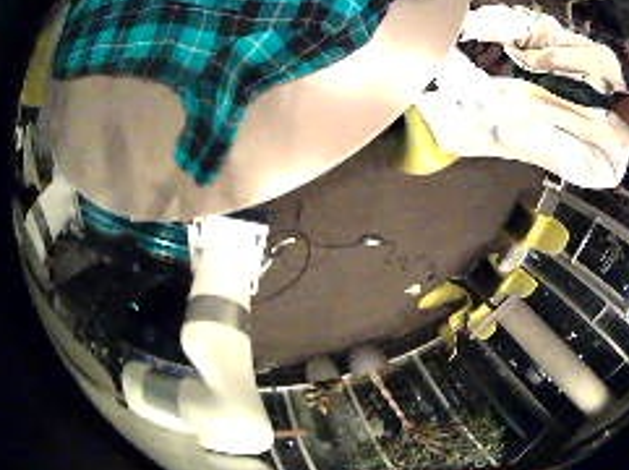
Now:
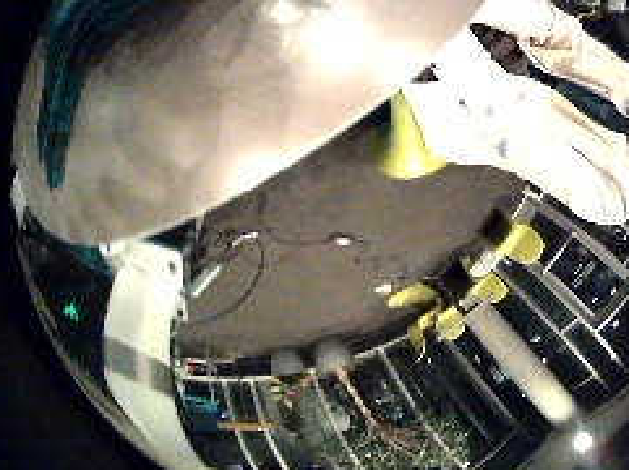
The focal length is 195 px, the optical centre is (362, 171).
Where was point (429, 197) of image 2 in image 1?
[450, 194]
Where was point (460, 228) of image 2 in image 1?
[484, 225]
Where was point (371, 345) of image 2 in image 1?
[404, 351]
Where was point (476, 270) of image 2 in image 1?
[504, 266]
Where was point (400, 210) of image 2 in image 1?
[424, 209]
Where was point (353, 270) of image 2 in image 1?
[384, 271]
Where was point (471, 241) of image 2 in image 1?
[496, 237]
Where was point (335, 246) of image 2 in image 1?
[365, 248]
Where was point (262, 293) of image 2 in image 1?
[298, 298]
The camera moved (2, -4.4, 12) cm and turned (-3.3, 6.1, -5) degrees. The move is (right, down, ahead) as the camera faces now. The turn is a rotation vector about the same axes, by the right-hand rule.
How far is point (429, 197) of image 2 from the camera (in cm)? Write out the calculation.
Same point in image 1: (450, 194)
Lens distortion: small
Without the rotation = (450, 194) rotated by (3.3, -6.1, 5) degrees = (424, 188)
Disparity in y = 188 - 197 = -9 px, too small to triangulate
Estimated depth ≈ 146.4 cm
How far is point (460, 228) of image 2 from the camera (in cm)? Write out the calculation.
Same point in image 1: (484, 225)
Lens distortion: too large to triangulate
Estimated depth ≈ 196.7 cm
